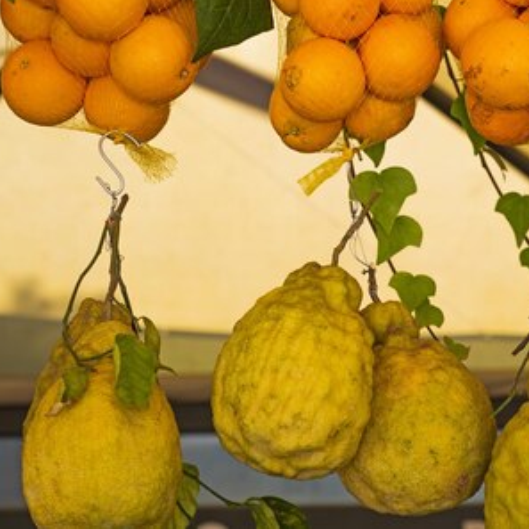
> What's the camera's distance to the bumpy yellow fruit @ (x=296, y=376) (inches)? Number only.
71.4
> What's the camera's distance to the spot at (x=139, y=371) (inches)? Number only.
72.0
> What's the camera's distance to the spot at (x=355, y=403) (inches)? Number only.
72.4
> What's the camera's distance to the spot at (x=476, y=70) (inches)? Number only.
74.6
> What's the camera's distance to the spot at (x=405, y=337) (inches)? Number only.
78.3
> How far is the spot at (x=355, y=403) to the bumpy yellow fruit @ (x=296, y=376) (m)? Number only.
0.056
